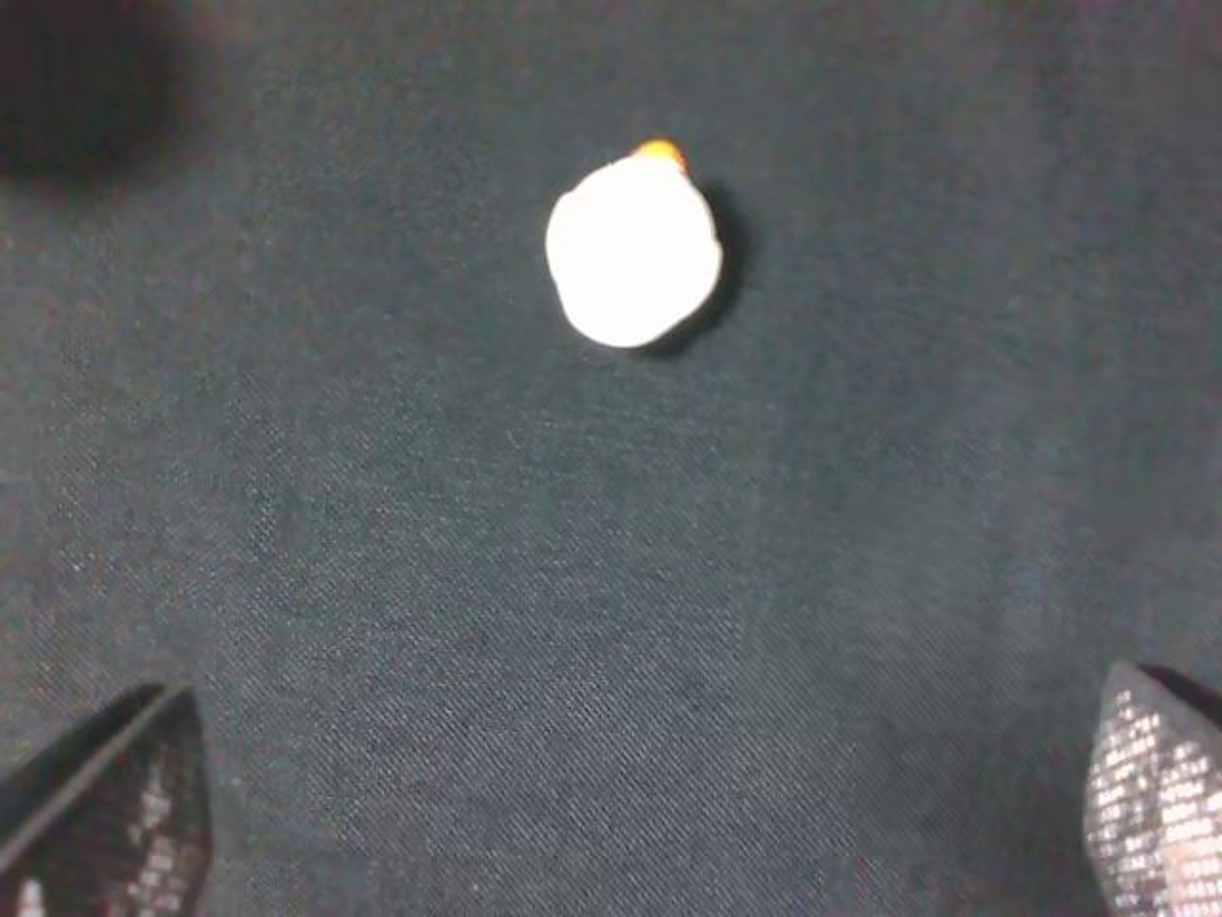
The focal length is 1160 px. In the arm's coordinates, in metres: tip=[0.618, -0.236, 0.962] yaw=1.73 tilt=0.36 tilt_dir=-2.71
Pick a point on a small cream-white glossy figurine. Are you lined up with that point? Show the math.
Small cream-white glossy figurine: at (634, 253)
Spot straight below the gripper: (673, 526)
Offset right in the image ~ -0.011 m
Offset up in the image ~ 0.077 m
Image right, in the arm's axes = (cos(yaw), sin(yaw)) = (cos(1.73), sin(1.73)) = (-0.159, 0.987)
Image up, in the arm's axes = (-sin(yaw), cos(yaw)) = (-0.987, -0.159)
Move = offset right * image right + offset up * image up = -0.011 * (-0.159, 0.987) + 0.077 * (-0.987, -0.159) = (-0.074, -0.023) m
New position = tip + move = (0.618, -0.236) + (-0.074, -0.023) = (0.544, -0.259) m
Distance to move = sqrt((-0.074)**2 + (-0.023)**2) = 0.077 m
Lined up (within 0.02 m)? 0.077 >= 0.02, so no
